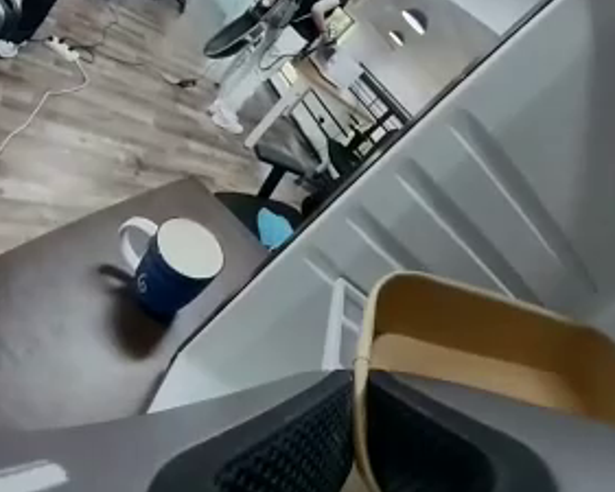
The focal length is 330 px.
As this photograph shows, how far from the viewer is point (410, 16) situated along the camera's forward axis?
377.3cm

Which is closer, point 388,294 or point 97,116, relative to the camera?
point 388,294

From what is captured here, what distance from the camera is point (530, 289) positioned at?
19.8cm

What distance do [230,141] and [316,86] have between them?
767 mm

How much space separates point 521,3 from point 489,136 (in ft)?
10.550

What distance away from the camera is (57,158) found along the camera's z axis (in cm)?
126.2

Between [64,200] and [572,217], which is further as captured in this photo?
[64,200]

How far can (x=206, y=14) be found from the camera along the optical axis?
427.4 cm

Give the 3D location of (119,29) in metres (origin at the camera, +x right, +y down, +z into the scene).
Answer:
(-1.595, -1.677, 2.219)

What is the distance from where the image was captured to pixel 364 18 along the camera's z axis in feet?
13.562

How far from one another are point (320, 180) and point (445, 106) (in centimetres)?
306.6

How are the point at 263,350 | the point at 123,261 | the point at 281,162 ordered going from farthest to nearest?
the point at 281,162
the point at 123,261
the point at 263,350

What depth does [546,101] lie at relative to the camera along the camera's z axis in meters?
0.138

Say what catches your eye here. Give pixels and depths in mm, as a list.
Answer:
- thin tan wall (506, 348): 156 mm

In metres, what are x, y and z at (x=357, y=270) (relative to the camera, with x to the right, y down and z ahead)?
(0.032, 0.016, 0.213)

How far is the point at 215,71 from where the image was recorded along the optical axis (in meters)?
2.974

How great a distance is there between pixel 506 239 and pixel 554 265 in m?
0.045

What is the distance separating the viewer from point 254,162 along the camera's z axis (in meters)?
2.518
